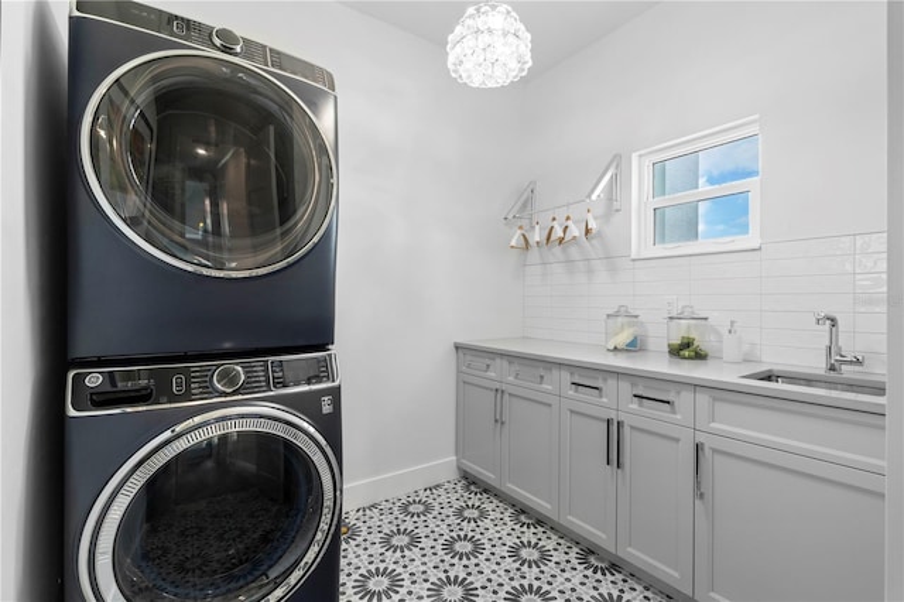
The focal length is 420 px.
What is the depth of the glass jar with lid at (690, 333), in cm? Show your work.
Edge pixels: (687, 305), (687, 359)
Real span ≈ 26.9 cm
Apparent span = 359 - 305 = 54 px
Depth = focal length × real span / apparent span = 420 × 26.9 / 54 = 209.2 cm
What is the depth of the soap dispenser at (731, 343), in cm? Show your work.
Edge pixels: (732, 319), (732, 362)
Real span ≈ 19.5 cm
Apparent span = 362 - 319 = 43 px
Depth = focal length × real span / apparent span = 420 × 19.5 / 43 = 190.5 cm
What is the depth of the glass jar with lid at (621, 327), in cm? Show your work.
Edge pixels: (623, 305), (623, 350)
Real span ≈ 25.6 cm
Apparent span = 350 - 305 = 45 px
Depth = focal length × real span / apparent span = 420 × 25.6 / 45 = 238.9 cm
